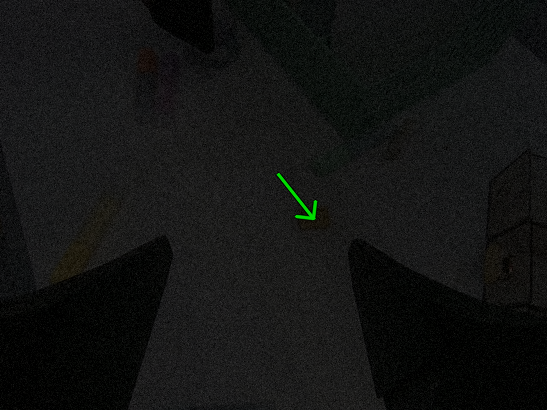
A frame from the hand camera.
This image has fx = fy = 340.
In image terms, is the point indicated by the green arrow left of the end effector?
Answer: no
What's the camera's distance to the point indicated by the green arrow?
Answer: 35.7 cm
